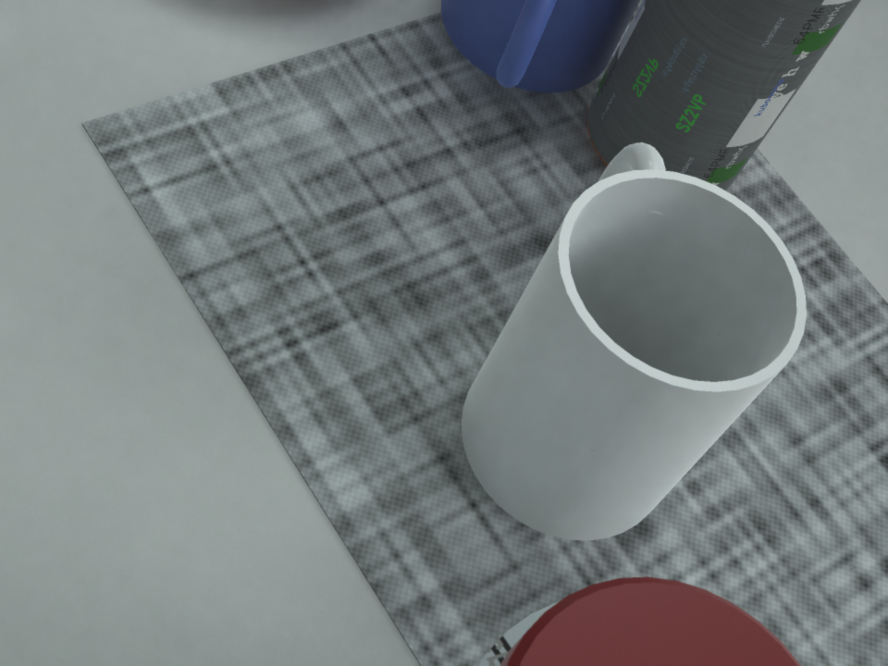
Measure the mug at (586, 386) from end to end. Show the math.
Real size ~ 12.4 cm
Edges: (490, 495), (748, 206)
Size in the image = sqrt((748 - 490)**2 + (495 - 206)**2) = 387 px
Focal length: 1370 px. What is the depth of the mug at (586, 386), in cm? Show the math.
Distance = focal length * real size / size in the image = 1370 * 12.4 / 387 = 43.9 cm
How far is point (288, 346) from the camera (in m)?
0.458
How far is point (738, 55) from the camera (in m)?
0.465
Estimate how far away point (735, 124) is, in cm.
49.4
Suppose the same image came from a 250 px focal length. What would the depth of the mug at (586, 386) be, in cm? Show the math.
Distance = focal length * real size / size in the image = 250 * 12.4 / 387 = 8.0 cm
